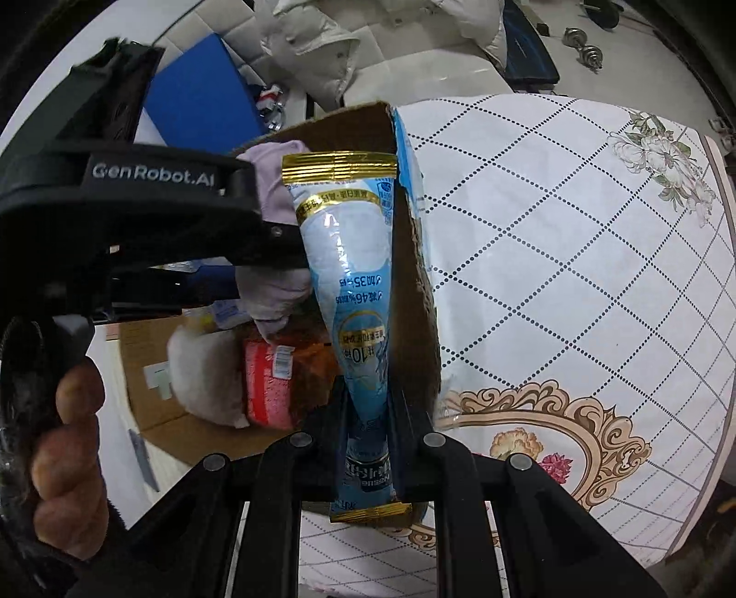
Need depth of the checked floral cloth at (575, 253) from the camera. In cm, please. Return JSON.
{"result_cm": 19.0}

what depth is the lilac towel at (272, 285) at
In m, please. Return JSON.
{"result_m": 0.131}

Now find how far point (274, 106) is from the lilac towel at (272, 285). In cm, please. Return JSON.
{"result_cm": 77.5}

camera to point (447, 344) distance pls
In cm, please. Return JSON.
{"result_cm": 22.9}

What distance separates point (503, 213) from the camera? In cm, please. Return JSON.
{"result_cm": 20.9}

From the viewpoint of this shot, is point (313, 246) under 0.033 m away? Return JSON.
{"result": false}

